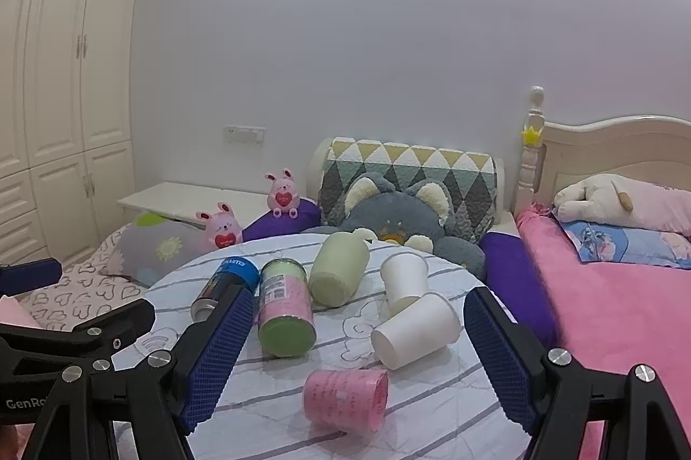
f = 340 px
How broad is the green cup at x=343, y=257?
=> 7.2 cm or so.
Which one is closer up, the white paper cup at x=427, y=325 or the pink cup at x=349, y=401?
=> The pink cup is nearer the lens.
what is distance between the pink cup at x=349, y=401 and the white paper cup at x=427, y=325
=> Best guess: 13.6 cm.
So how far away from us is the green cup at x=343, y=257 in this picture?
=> 48.0 cm or so.
